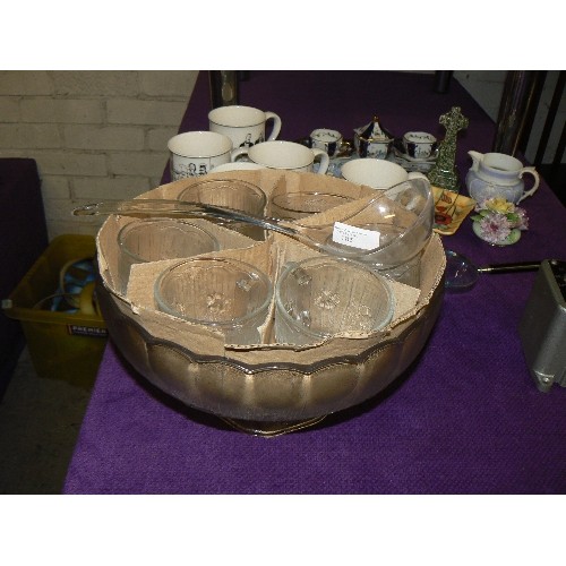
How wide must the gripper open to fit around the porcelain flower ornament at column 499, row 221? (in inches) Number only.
2.5
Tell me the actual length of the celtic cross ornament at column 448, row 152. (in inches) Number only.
3.9
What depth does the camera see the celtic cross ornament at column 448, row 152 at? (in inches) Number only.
43.2
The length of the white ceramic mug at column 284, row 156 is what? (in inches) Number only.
4.3
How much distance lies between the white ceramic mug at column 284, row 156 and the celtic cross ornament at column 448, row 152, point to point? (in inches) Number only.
7.9
